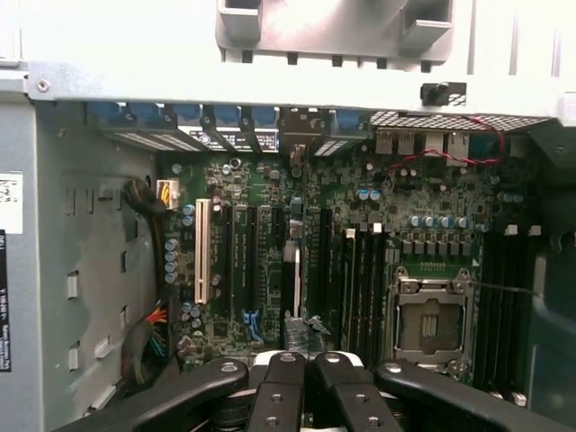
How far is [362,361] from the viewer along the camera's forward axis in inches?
12.10

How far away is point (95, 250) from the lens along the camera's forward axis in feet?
0.672

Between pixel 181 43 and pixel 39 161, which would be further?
pixel 181 43

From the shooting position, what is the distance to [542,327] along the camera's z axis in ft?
0.988

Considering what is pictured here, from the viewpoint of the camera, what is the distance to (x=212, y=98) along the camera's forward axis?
0.146 meters

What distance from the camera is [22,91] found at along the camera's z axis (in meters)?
0.144

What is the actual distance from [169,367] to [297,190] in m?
0.173

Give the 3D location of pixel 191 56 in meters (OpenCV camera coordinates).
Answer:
(-0.084, -0.143, 0.308)

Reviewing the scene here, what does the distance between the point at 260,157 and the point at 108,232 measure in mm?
133

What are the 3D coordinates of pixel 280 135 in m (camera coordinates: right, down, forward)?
(-0.004, -0.046, 0.194)

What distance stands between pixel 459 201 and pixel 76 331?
295 millimetres

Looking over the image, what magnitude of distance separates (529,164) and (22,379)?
378mm

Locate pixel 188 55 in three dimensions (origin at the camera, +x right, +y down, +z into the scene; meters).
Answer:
(-0.086, -0.144, 0.308)

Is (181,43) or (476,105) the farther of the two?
(181,43)

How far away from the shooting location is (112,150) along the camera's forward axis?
8.63 inches

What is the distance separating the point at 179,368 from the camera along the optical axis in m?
0.297

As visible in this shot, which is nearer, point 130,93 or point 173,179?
point 130,93

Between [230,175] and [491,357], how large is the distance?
0.918 ft

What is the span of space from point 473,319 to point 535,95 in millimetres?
222

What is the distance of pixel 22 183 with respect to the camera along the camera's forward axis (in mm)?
152

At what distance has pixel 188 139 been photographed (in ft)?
0.744
